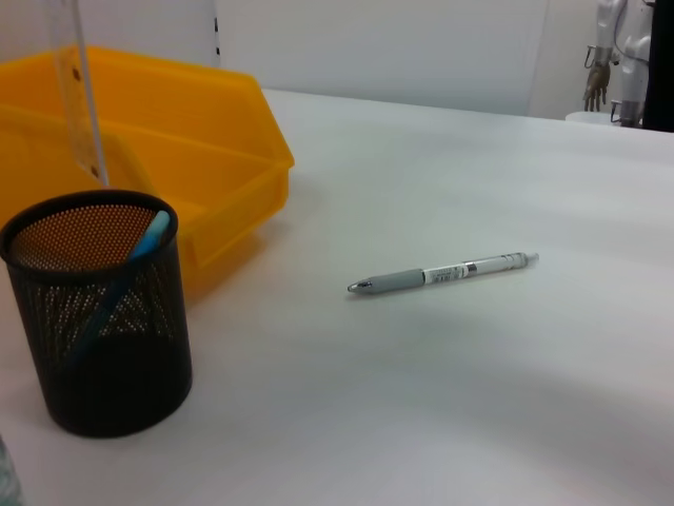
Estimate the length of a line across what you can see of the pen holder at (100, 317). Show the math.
True size ≈ 13.0 cm
Edge pixels: (84, 192), (108, 438)
Apparent size = √((108 − 84)² + (438 − 192)²) = 247 px
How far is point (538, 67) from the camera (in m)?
0.770
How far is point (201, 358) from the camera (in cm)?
39.0
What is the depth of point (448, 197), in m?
0.583
